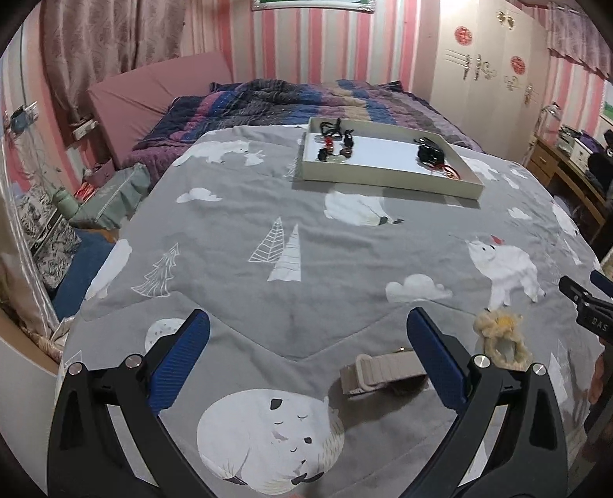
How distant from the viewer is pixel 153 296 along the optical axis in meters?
0.223

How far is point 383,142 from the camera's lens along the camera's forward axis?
502 millimetres

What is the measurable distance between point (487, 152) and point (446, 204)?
9.211ft

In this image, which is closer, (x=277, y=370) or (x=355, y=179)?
(x=277, y=370)

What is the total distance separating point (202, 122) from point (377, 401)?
1.600 metres

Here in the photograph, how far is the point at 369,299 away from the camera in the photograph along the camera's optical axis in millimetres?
233

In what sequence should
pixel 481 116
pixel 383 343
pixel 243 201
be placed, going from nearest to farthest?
pixel 383 343, pixel 243 201, pixel 481 116

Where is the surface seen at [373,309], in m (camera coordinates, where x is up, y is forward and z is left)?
(-0.060, 0.226, -0.066)

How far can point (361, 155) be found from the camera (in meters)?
0.445

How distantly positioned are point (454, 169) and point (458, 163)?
17 mm

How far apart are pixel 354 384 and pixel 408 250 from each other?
183mm

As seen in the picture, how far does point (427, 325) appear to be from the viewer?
91mm

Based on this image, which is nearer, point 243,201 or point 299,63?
point 243,201

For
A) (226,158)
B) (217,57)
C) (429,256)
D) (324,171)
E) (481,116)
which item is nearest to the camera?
(429,256)

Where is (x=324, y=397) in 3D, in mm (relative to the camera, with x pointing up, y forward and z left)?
(-121, 169, -14)

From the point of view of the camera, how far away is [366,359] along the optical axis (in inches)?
6.15

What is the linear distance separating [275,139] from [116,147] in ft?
4.036

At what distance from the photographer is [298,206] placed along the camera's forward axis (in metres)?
0.328

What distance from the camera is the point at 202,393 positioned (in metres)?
0.165

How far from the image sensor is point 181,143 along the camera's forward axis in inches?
43.84

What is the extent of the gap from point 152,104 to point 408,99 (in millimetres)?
2227

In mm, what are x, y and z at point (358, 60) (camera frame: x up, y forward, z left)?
(2176, 2105, -608)
